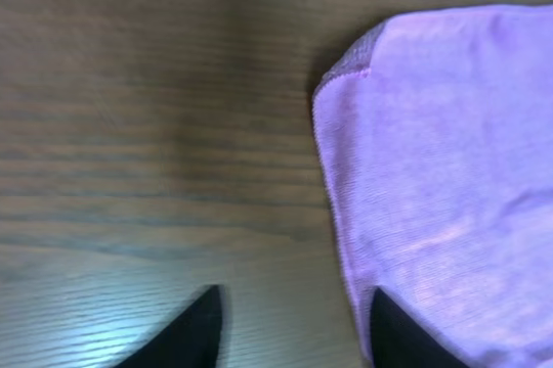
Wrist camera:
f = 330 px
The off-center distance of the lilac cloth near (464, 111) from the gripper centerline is 13.8 cm to the right.
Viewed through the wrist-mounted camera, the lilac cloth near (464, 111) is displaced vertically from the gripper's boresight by 0.9 cm up.
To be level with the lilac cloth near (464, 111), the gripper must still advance 19.3 cm.
